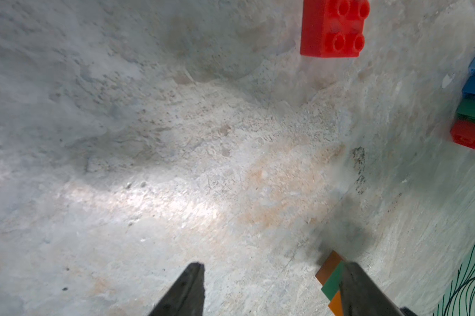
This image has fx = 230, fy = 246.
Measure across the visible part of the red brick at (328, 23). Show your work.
Actual size: about 3.7 cm
Edge pixels: (303, 22), (363, 26)
Size in pixels = sqrt((363 - 303)^2 + (26 - 22)^2) = 60 px
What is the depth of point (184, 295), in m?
0.074
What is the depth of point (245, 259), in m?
0.178
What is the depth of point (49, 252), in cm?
10.8
